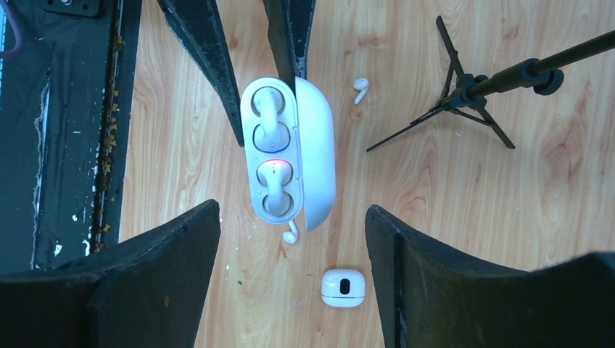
Give an estimate of the overall length of the white charging case near 306,116.
From one end to the other, the white charging case near 306,116 is roughly 0.059 metres.

If you measured from the camera, would the black tripod stand near 537,74 or the white charging case near 306,116 be closer?
The black tripod stand near 537,74 and the white charging case near 306,116 differ in depth, and the closer of them is the white charging case.

